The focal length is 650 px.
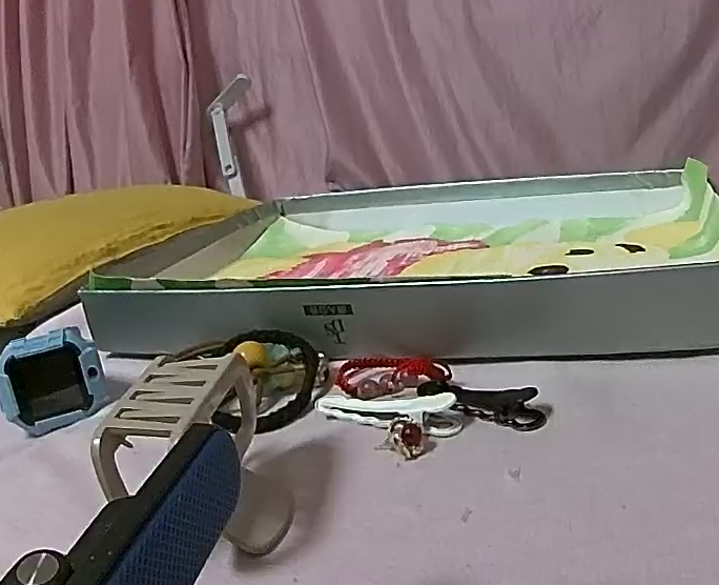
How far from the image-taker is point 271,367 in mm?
275

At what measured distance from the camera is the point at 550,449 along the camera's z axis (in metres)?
0.203

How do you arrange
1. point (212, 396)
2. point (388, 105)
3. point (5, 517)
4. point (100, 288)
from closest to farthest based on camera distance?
point (212, 396)
point (5, 517)
point (100, 288)
point (388, 105)

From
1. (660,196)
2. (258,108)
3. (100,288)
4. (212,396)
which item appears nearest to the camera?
(212,396)

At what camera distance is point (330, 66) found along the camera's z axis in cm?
148.0

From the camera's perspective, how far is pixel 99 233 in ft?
2.580

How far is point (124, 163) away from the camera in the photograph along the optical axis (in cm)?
179.0

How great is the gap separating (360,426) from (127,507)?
156 mm

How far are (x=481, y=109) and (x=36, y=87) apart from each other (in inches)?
55.96

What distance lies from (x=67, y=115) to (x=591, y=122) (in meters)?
1.527

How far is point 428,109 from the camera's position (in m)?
1.437

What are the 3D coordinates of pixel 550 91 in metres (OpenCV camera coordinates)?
(0.407, -0.441, 1.318)

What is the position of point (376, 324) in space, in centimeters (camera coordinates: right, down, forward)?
(0.7, 1.4, 27.5)

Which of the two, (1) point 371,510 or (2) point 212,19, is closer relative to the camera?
(1) point 371,510

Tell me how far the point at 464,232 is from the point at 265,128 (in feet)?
4.056

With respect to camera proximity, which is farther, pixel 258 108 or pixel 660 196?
pixel 258 108

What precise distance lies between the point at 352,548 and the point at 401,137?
4.508 ft

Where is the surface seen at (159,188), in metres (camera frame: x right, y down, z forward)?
(-0.346, -0.167, 1.057)

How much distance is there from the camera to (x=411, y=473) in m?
0.208

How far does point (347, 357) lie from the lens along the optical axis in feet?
0.949

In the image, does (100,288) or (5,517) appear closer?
(5,517)

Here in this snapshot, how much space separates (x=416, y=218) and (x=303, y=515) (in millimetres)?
347

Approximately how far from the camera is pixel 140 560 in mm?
83
